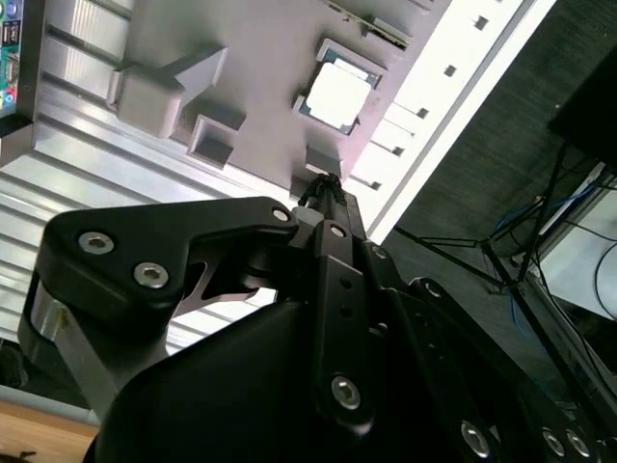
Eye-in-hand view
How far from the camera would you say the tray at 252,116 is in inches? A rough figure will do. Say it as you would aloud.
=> thirteen inches
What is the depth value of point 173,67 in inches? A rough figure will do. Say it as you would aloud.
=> nine inches
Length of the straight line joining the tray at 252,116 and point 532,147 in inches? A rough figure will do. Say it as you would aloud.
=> forty-six inches
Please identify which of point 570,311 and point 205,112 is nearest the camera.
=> point 205,112
